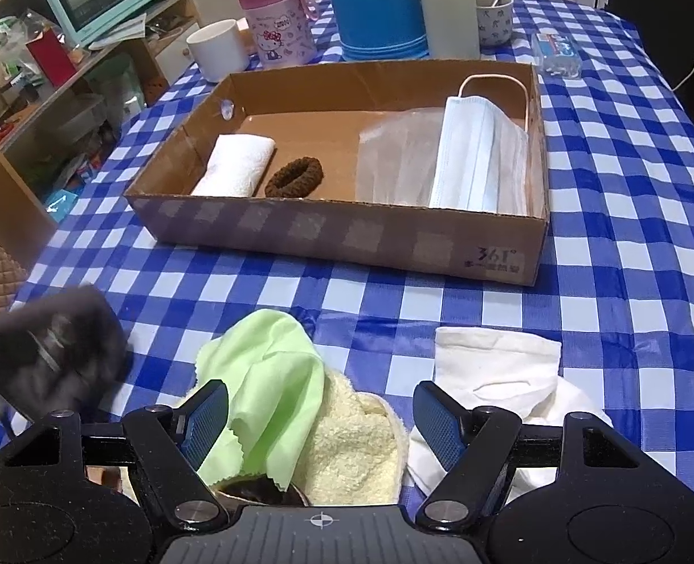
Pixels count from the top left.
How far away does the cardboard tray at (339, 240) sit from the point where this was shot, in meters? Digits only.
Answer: 0.302
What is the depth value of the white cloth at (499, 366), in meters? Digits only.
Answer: 0.230
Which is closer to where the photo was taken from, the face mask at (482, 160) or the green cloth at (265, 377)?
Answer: green cloth
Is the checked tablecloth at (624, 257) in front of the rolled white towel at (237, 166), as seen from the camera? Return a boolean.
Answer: True
